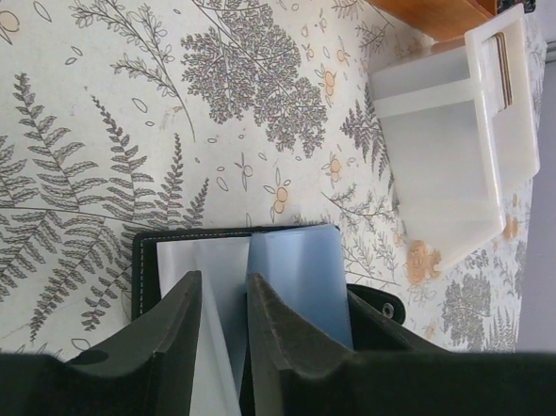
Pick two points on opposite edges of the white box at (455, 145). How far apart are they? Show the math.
Real span: about 12.7 cm
Edges: (390, 159), (535, 130)
Span in pixels = sqrt((535 - 390)^2 + (159 - 130)^2) = 148 px
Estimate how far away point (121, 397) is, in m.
0.047
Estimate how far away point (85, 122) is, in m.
0.169
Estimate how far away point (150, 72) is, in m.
0.188
